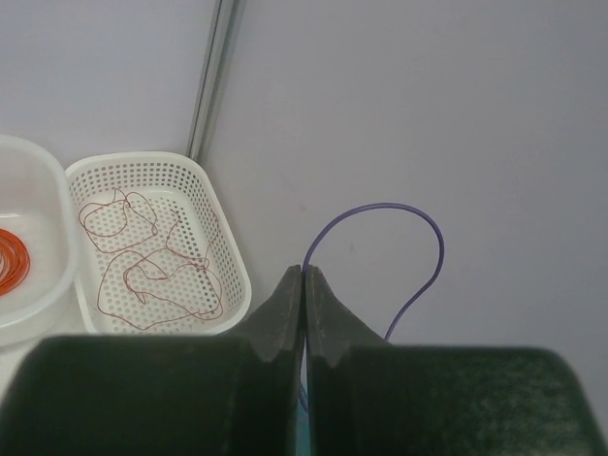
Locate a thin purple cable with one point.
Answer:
(431, 221)

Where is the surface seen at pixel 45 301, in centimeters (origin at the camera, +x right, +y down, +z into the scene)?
(-30.3, 8.6, 43.7)

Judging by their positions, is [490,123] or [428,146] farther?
[428,146]

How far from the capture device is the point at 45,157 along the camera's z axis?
540mm

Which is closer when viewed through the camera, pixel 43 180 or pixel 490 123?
pixel 490 123

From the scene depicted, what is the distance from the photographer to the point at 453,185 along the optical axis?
0.296 m

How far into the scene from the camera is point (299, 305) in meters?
0.100

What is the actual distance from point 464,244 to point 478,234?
0.052ft

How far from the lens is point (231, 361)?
32mm

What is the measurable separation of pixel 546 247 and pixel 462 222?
0.063 metres

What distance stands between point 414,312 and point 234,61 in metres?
0.444

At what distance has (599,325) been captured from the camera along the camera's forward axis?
22.8 centimetres

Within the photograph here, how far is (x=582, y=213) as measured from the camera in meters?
0.225

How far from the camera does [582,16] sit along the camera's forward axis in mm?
211

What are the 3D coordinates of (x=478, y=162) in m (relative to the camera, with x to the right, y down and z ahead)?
(0.128, -0.048, 0.275)

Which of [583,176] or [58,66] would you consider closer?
[583,176]

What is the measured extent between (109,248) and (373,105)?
509 millimetres

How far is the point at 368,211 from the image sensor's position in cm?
38.1
